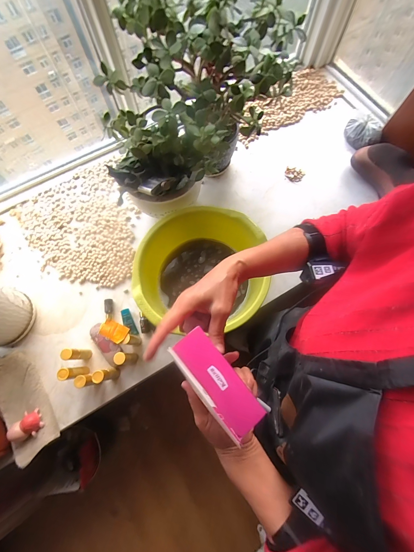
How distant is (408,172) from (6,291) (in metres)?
1.43

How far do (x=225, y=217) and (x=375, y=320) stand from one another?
545mm

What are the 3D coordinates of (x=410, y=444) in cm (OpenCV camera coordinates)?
(14.9, 12.3, 18.1)

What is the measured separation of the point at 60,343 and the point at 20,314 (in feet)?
0.50

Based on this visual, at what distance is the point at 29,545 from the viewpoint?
3.627ft

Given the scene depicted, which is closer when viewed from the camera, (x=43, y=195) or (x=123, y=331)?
(x=123, y=331)

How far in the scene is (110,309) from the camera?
82.0cm

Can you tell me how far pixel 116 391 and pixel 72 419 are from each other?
15.0 cm

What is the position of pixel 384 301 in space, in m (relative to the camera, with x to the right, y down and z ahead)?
(0.172, 0.025, 0.241)

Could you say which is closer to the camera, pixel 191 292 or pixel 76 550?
pixel 191 292

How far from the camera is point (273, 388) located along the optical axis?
444 millimetres

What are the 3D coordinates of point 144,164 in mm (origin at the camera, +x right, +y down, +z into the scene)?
(-181, -325, 725)

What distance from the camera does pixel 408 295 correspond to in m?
0.23

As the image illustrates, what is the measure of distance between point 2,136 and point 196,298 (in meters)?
1.18

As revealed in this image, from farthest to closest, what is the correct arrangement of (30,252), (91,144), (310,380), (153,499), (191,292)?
(153,499) → (91,144) → (30,252) → (191,292) → (310,380)

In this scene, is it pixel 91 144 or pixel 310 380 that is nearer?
pixel 310 380

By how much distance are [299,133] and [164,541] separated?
208.1cm

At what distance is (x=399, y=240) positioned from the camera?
282 millimetres

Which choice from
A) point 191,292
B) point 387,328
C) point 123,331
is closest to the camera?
point 387,328

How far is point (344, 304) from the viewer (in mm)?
303

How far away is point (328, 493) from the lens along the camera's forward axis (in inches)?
9.59

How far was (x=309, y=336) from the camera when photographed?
32.3 centimetres

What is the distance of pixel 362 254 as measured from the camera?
32.4 cm
